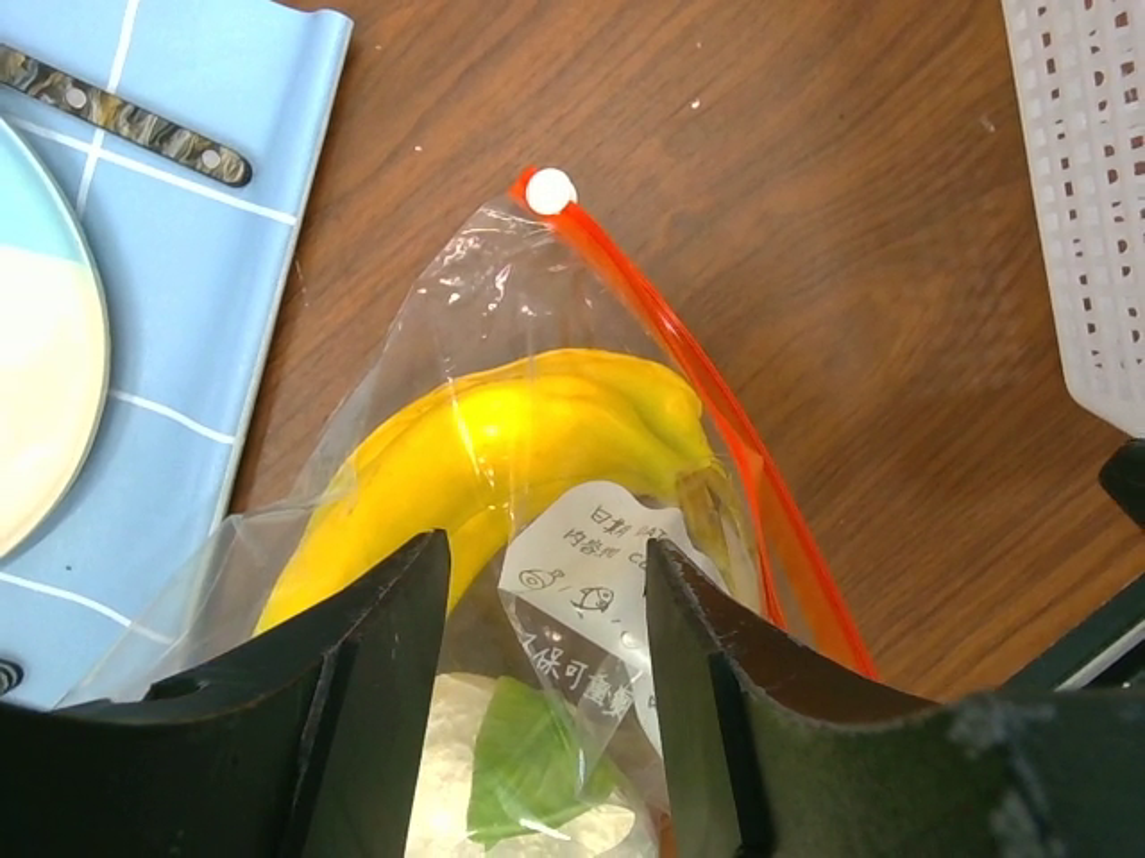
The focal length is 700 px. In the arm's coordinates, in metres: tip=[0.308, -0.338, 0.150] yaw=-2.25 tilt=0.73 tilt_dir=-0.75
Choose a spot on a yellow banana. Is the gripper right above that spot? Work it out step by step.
Yellow banana: at (485, 449)
Spot straight below the gripper: (540, 502)
Offset right in the image ≈ -0.016 m
Offset up in the image ≈ 0.013 m
Image right, in the arm's axes = (cos(yaw), sin(yaw)) = (cos(-2.25), sin(-2.25)) = (-0.628, -0.778)
Image up, in the arm's axes = (-sin(yaw), cos(yaw)) = (0.778, -0.628)
Move = offset right × image right + offset up × image up = -0.016 × (-0.628, -0.778) + 0.013 × (0.778, -0.628) = (0.020, 0.004) m
New position = tip + move = (0.308, -0.338) + (0.020, 0.004) = (0.328, -0.334) m
Distance to move = √(0.020² + 0.004²) = 0.02040 m
Lined up (within 0.02 m)? 0.02040 ≥ 0.02, so no
